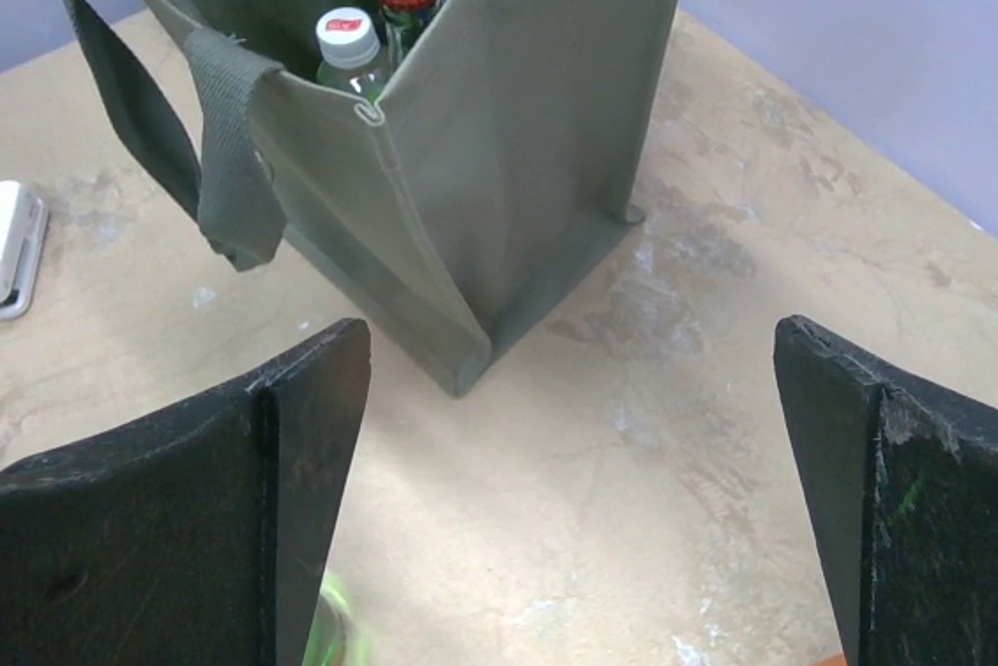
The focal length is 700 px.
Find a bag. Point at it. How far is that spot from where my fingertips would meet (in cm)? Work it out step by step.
Where the fingertips would meet: at (571, 330), depth ≈ 15.0 cm
Bag: at (514, 90), depth ≈ 34.7 cm
Ahead = object depth - fingertip depth = 34.7 - 15.0 = 19.7 cm
Right of the fingertips ≈ -3.0 cm
Down from the fingertips ≈ -9.9 cm
Total distance = sqrt(ahead^2 + right^2 + down^2) = sqrt(19.7^2 + (-3.0)^2 + (-9.9)^2) = 22.3 cm
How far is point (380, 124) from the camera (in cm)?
25.7
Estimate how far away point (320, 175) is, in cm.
31.3
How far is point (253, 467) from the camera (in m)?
0.10
